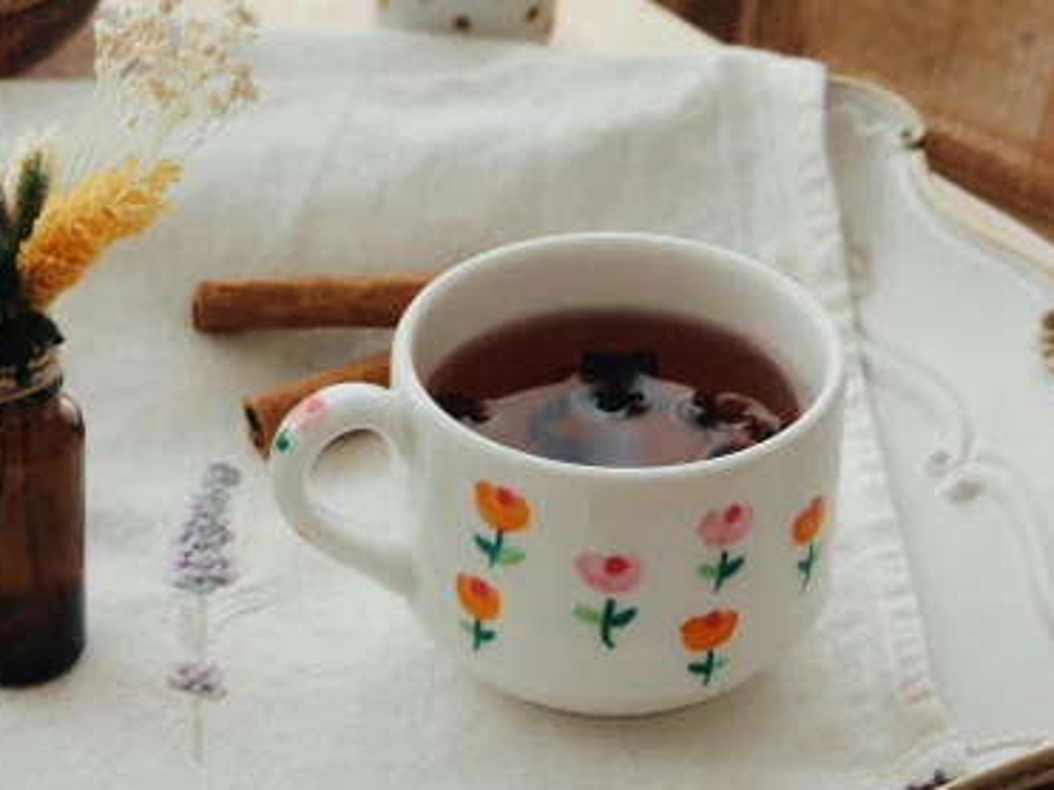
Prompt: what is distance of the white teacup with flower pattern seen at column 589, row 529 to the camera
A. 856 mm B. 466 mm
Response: A

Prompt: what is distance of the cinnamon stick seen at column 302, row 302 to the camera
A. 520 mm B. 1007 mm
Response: B

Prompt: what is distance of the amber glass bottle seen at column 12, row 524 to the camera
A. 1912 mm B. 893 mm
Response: B

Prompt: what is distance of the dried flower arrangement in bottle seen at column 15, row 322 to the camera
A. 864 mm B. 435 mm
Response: A

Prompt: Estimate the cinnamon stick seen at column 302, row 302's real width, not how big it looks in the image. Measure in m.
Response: 0.013 m

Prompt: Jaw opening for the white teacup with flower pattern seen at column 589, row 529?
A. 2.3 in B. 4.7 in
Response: B

